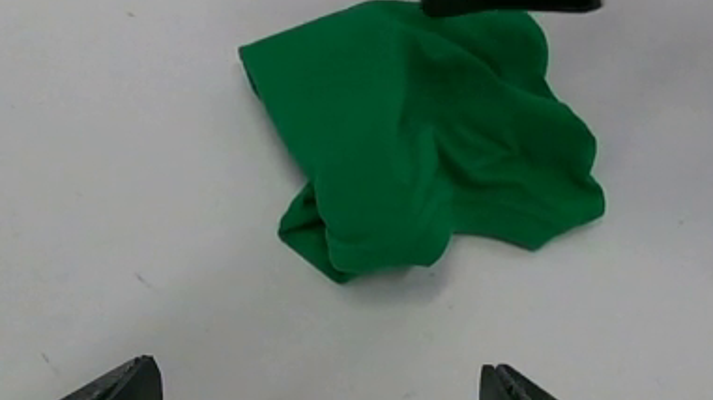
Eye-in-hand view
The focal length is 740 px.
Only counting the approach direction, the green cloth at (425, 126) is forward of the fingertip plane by 277 mm.
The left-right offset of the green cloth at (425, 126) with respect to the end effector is 51 mm to the right.
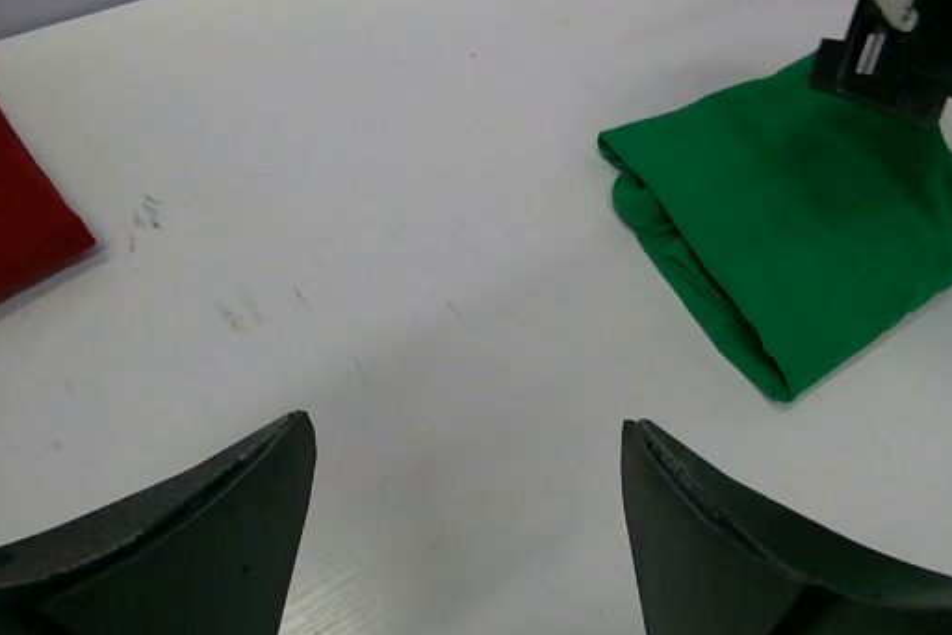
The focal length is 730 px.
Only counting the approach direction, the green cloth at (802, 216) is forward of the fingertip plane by 272 mm.
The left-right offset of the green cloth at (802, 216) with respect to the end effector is 196 mm to the right.
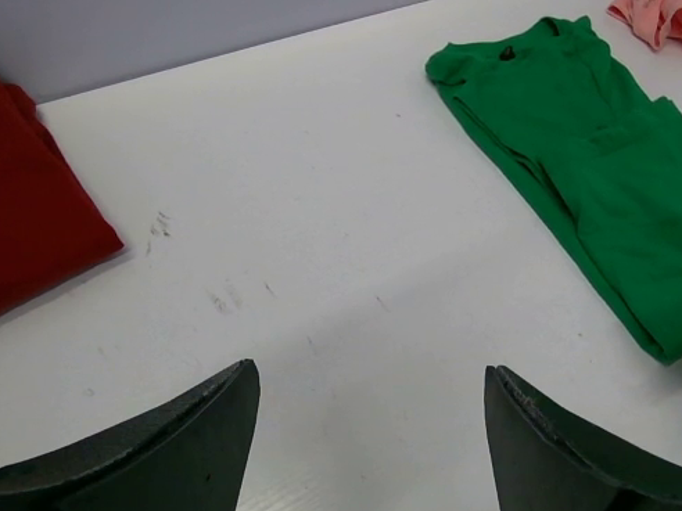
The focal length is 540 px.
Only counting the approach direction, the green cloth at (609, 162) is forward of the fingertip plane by 343 mm.
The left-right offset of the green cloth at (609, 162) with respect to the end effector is 203 mm to the right.
